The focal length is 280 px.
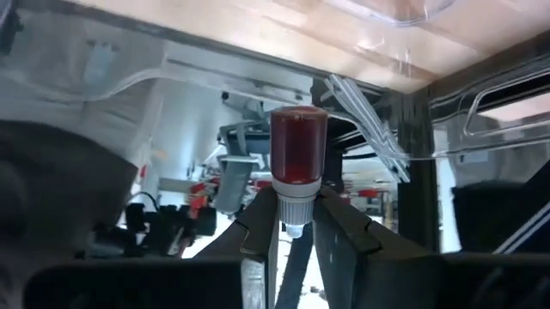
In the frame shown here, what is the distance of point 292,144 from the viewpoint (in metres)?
0.086

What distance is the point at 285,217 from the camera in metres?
0.095

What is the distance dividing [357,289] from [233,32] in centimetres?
23.8

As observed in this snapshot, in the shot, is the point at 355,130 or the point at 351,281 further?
the point at 355,130

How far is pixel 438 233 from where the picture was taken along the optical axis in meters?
0.314

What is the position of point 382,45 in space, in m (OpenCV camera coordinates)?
(0.099, -0.098, 0.251)

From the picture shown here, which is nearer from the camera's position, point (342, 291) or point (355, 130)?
point (342, 291)

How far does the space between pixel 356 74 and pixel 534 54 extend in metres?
0.147

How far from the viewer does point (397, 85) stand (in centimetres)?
32.4

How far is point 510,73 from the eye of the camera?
0.808 feet

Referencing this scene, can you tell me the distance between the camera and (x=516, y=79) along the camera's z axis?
0.801ft

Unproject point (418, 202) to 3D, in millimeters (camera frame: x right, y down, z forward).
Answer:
(169, 58, 326)

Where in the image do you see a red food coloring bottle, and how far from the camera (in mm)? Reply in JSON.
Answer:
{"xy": [298, 170], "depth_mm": 89}

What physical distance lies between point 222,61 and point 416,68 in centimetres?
20.1

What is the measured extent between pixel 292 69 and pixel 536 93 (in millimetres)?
221

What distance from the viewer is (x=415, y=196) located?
32.8 cm

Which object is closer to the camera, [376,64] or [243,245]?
[243,245]

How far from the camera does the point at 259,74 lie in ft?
1.043
